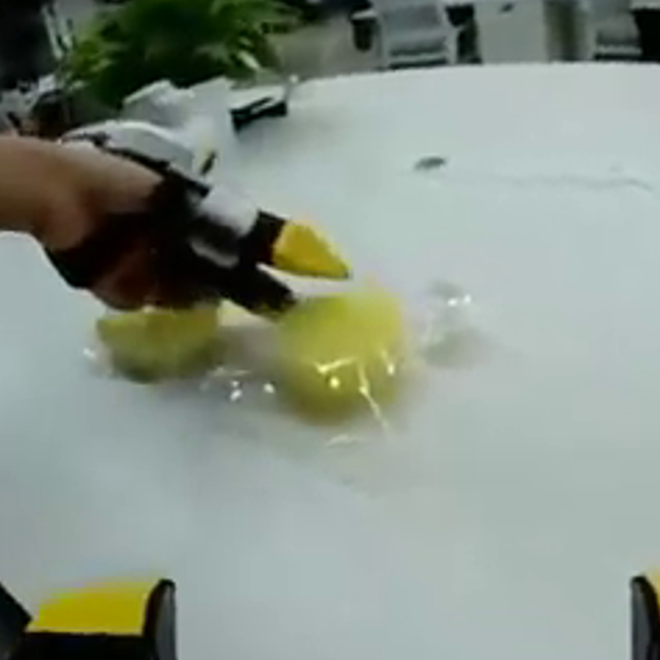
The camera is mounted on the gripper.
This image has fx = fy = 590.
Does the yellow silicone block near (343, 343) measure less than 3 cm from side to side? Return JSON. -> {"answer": false}
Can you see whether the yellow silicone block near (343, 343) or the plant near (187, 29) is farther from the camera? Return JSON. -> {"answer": "plant"}
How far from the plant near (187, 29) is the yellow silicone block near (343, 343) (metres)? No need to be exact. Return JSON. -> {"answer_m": 0.68}
